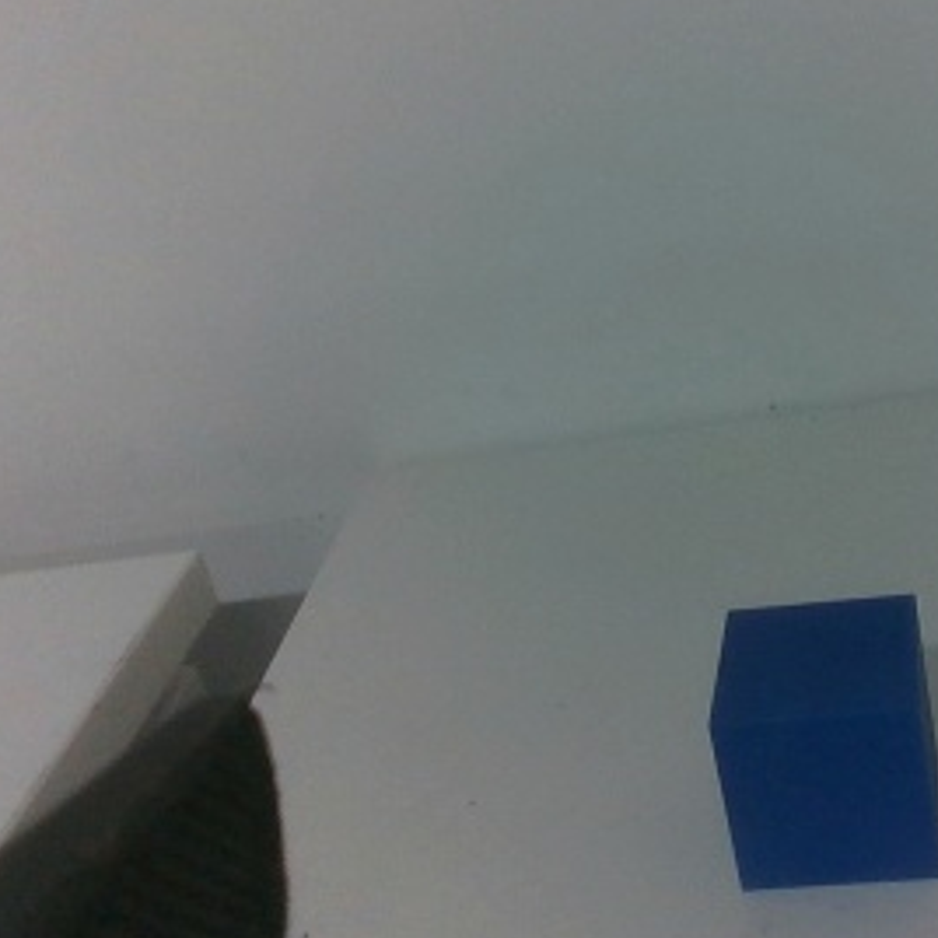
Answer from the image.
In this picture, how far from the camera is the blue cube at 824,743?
37.2 cm.
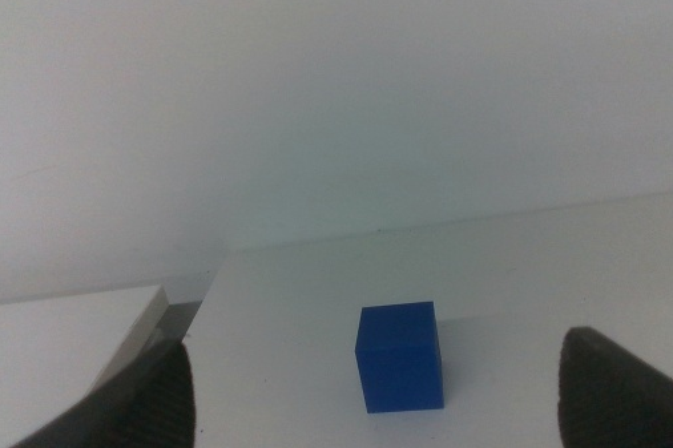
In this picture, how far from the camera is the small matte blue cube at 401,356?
37.2 cm.
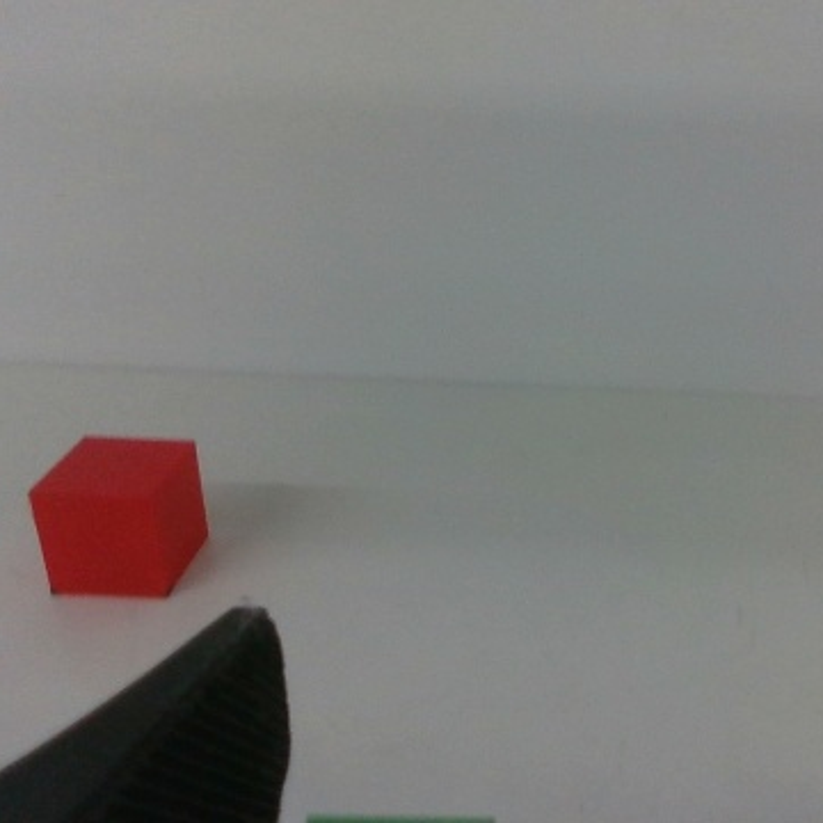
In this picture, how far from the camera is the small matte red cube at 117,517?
42.3 cm.
